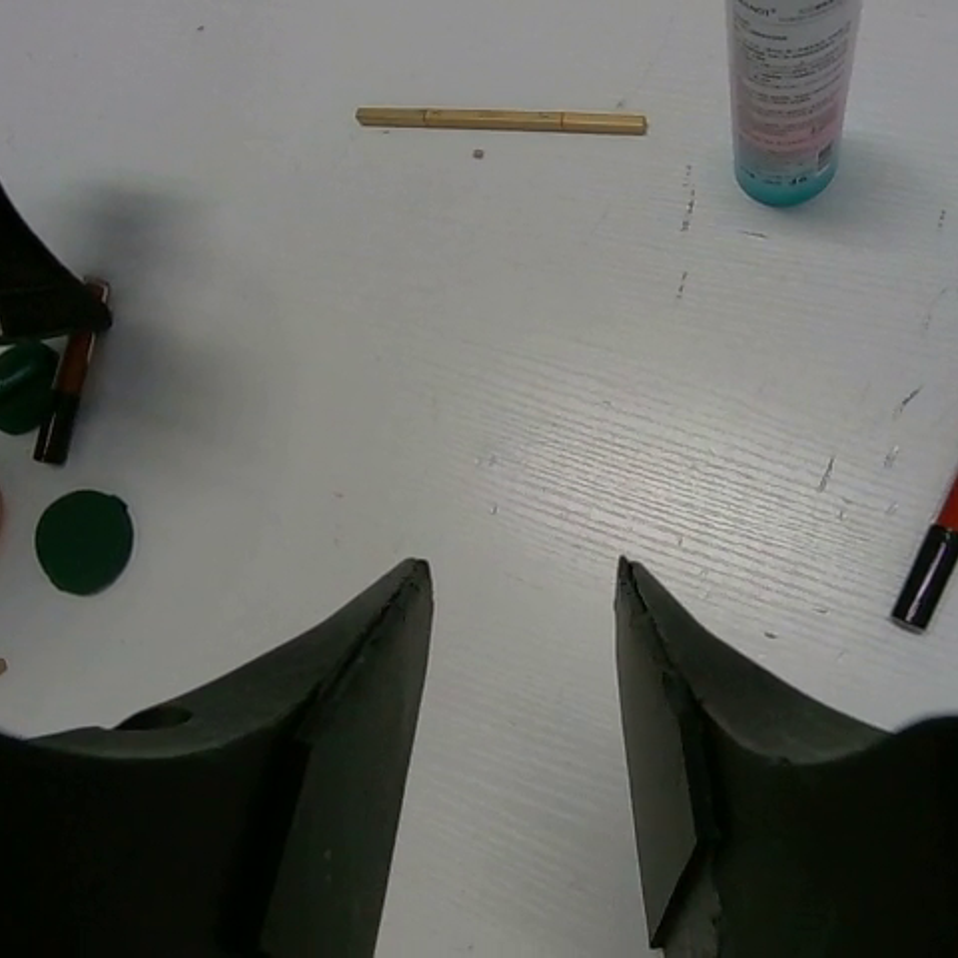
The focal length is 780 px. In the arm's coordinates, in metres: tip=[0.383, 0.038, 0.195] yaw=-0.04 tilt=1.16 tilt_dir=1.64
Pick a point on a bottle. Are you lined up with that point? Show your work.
Bottle: at (791, 48)
Where the gripper would land if lowered straight down: (647, 641)
Offset right in the image ~ 0.066 m
Offset up in the image ~ 0.184 m
Image right, in the arm's axes = (cos(yaw), sin(yaw)) = (cos(-0.04), sin(-0.04)) = (0.999, -0.040)
Image up, in the arm's axes = (-sin(yaw), cos(yaw)) = (0.040, 0.999)
Move = offset right * image right + offset up * image up = 0.066 * (0.999, -0.040) + 0.184 * (0.040, 0.999) = (0.073, 0.181) m
Target = tip + move = (0.383, 0.038) + (0.073, 0.181) = (0.456, 0.219) m
Distance to move = sqrt(0.073**2 + 0.181**2) = 0.195 m
Lined up (within 0.02 m)? 0.195 >= 0.02, so no
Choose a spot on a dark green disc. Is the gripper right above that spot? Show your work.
Dark green disc: at (86, 527)
Where the gripper would land if lowered straight down: (647, 641)
Offset right in the image ~ -0.280 m
Offset up in the image ~ 0.057 m
Image right, in the arm's axes = (cos(yaw), sin(yaw)) = (cos(-0.04), sin(-0.04)) = (0.999, -0.040)
Image up, in the arm's axes = (-sin(yaw), cos(yaw)) = (0.040, 0.999)
Move = offset right * image right + offset up * image up = -0.280 * (0.999, -0.040) + 0.057 * (0.040, 0.999) = (-0.277, 0.068) m
Target = tip + move = (0.383, 0.038) + (-0.277, 0.068) = (0.106, 0.106) m
Distance to move = sqrt((-0.277)**2 + 0.068**2) = 0.285 m
Lined up (within 0.02 m)? 0.285 >= 0.02, so no
